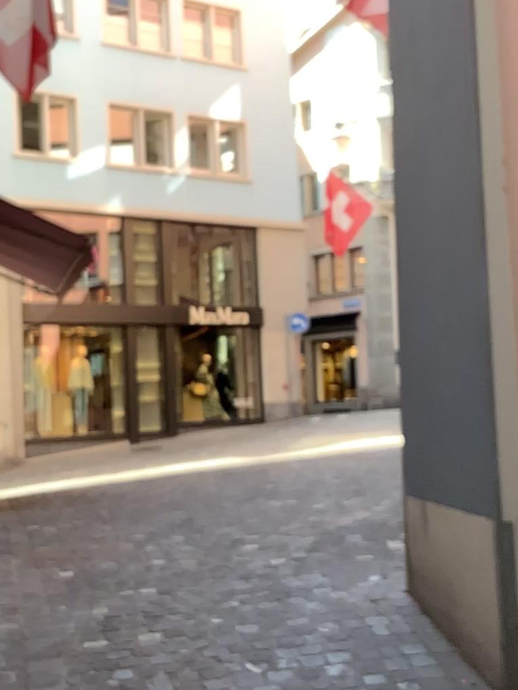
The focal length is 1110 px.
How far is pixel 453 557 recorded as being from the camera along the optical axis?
14.1 ft

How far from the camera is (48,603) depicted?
489 centimetres

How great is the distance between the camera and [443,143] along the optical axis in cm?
422

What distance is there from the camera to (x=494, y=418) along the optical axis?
3.86m

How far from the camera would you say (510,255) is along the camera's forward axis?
3802 millimetres

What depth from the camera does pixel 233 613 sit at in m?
4.69
